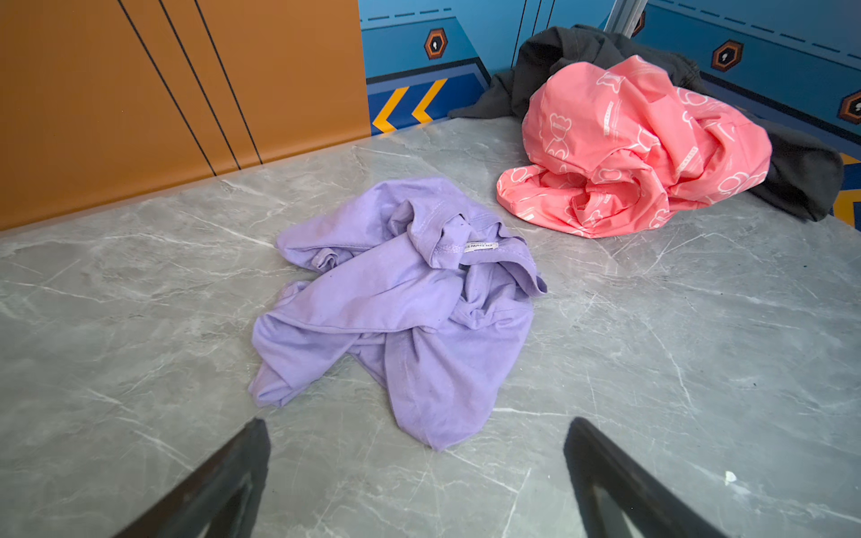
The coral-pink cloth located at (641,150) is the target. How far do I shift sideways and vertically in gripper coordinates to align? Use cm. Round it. 25 cm right; 4 cm up
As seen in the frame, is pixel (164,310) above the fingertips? yes
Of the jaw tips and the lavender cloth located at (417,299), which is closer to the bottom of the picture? the jaw tips
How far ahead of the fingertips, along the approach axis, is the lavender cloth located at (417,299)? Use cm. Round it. 17 cm
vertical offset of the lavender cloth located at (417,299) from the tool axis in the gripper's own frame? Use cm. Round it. 6 cm down
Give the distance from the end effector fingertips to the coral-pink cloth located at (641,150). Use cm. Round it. 38 cm
